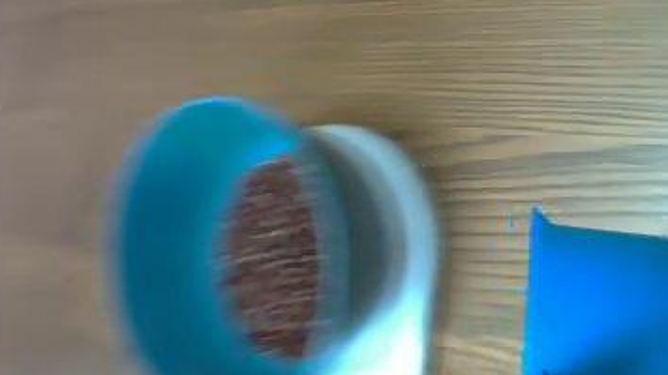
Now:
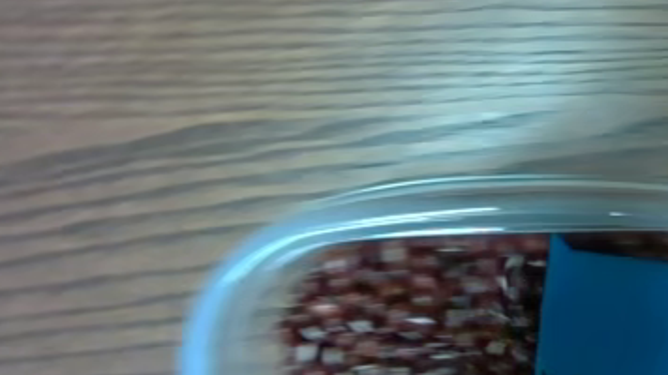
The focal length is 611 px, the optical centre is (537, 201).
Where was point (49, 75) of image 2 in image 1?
[550, 107]
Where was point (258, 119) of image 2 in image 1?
out of view
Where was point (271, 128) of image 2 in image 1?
out of view
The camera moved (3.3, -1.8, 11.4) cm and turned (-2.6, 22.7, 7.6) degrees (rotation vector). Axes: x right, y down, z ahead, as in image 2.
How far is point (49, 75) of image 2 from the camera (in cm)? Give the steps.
Same point in image 1: (550, 107)
Lens distortion: small
Without the rotation = (550, 107) rotated by (2.6, -22.7, -7.6) degrees = (280, 86)
Shift in x = 280 - 49 = 231 px
Pixels from centre = 280 - 537 = -257 px
Depth = (focal length · move right - pixels from centre · move ahead) / shift = (611 · 3.3 - (-257) · 11.4) / 231 = (2016.3 - (-2929.8)) / 231 = 4946.1 / 231 = 21.4 cm
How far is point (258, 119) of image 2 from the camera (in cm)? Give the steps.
Same point in image 1: out of view, so can't triangulate
Estimated depth ≈ 20.8 cm
